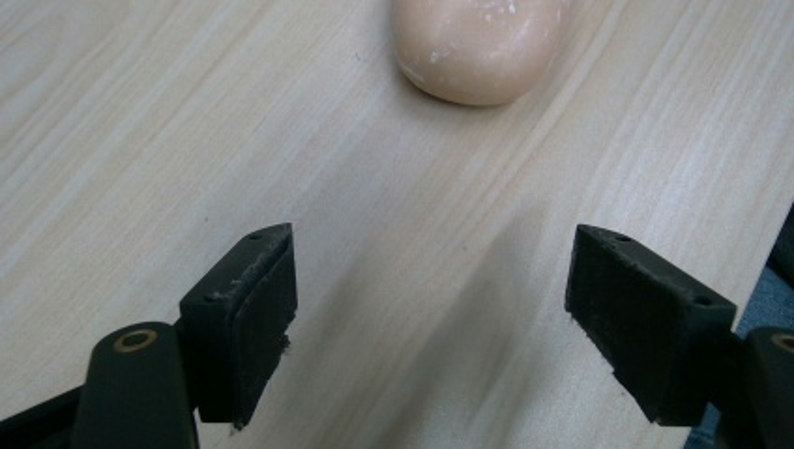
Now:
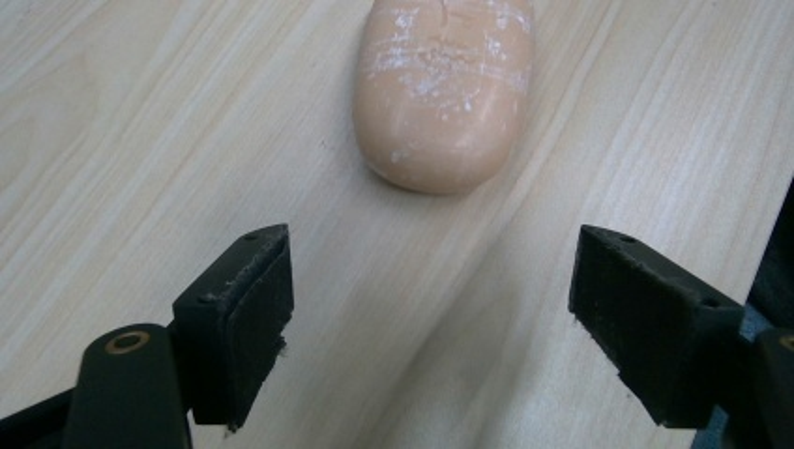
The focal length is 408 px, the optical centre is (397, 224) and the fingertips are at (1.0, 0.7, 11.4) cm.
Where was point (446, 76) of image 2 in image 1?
out of view
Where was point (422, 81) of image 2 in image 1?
out of view
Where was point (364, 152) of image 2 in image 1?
[401, 57]
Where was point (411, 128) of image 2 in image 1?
[452, 26]
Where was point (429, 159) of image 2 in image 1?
[470, 60]
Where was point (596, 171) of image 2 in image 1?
[631, 99]
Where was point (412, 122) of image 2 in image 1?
[455, 21]
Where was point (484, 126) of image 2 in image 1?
[527, 29]
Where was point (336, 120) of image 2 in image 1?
[370, 34]
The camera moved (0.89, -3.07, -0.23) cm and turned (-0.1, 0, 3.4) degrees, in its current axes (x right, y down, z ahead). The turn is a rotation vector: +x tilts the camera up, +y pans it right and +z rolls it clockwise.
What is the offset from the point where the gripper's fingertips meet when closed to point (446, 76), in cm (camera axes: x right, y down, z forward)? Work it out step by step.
In image 1: out of view, so can't triangulate
Estimated depth ≈ 12.3 cm
Right of the camera = (x − centre x) × depth ÷ focal length = (446 − 397) × 12.3 ÷ 408 = 1.5 cm
Down from the camera = (y − centre y) × depth ÷ focal length = (76 − 224) × 12.3 ÷ 408 = -4.5 cm
From the fingertips = (right, down, depth) − fingertips = (1.5, -4.5, 12.3) − (1.0, 0.7, 11.4) = (0.5, -5.2, 0.9) cm
Is that point where the fingertips would close? no
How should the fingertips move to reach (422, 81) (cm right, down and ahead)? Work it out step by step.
In image 1: out of view, so can't triangulate
Estimated depth ≈ 12.3 cm
Right of the camera = (x − centre x) × depth ÷ focal length = (422 − 397) × 12.3 ÷ 408 = 0.8 cm
Down from the camera = (y − centre y) × depth ÷ focal length = (81 − 224) × 12.3 ÷ 408 = -4.3 cm
From the fingertips = (right, down, depth) − fingertips = (0.8, -4.3, 12.3) − (1.0, 0.7, 11.4) = (-0.2, -5.0, 0.9) cm
Is that point where the fingertips would close? no
